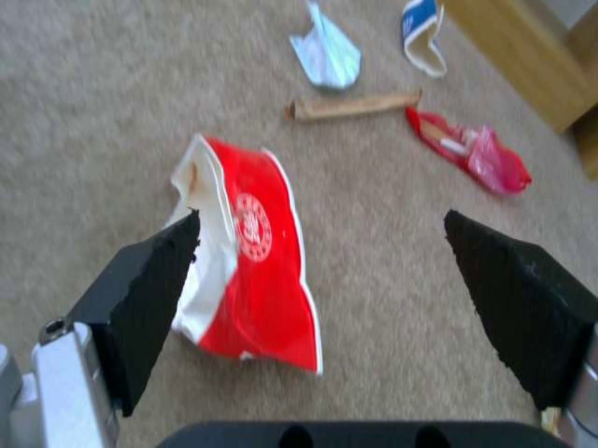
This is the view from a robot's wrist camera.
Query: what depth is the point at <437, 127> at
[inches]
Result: The camera is 17.1 inches from the point at <437, 127>.
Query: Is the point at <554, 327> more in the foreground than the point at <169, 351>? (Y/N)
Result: Y
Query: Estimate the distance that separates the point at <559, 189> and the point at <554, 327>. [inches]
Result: Approximately 25.7 inches.
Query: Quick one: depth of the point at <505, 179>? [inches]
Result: 17.9 inches from the camera.
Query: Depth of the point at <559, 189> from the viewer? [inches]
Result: It's 22.2 inches away.
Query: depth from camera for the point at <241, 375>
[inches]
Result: It's roughly 8.0 inches from the lens.
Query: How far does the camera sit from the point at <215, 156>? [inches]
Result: Looks like 7.5 inches.
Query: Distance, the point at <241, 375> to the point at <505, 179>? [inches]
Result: It's about 17.8 inches.
